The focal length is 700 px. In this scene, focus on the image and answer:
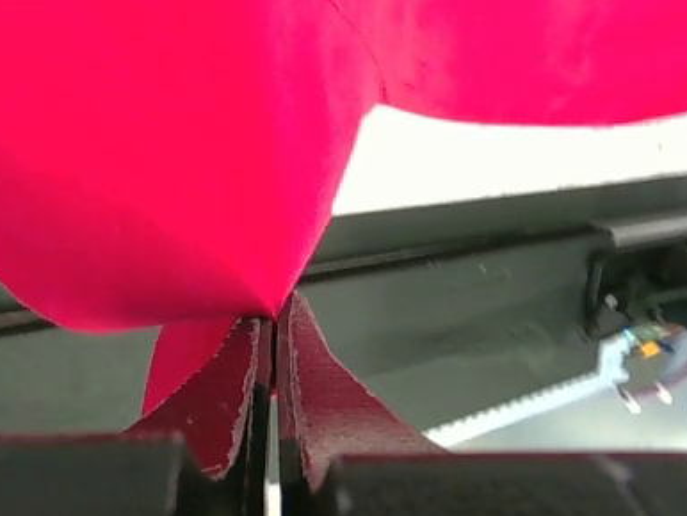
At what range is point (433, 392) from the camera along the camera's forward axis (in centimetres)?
43.7

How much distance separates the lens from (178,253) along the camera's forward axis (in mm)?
153

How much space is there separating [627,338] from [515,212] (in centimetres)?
18.7

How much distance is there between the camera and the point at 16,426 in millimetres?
285

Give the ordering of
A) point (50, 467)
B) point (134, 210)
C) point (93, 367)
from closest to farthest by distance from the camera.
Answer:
point (50, 467) < point (134, 210) < point (93, 367)

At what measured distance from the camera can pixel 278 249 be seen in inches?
6.22

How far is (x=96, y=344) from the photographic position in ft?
0.977

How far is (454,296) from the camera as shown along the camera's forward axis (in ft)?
1.401

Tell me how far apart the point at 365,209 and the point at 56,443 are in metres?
0.337

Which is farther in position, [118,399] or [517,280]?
[517,280]

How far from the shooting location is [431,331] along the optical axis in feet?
1.386

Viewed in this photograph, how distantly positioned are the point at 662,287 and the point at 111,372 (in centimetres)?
41.5

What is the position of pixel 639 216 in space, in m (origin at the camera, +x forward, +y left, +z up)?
(0.536, -0.219, 0.032)

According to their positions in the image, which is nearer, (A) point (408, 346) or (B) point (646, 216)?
(A) point (408, 346)

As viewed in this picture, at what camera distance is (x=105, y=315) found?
162 mm

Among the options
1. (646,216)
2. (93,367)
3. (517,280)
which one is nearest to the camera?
(93,367)

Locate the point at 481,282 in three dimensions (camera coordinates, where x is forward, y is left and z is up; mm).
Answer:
(438, -84, -14)

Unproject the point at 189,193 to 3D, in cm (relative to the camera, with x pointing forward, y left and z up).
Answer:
(15.8, 3.6, 1.5)

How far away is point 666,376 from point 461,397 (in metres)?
0.259

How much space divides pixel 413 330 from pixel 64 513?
38.6 centimetres

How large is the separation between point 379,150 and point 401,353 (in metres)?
0.123

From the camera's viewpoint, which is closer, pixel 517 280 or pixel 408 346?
pixel 408 346

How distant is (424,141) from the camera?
1.241 ft
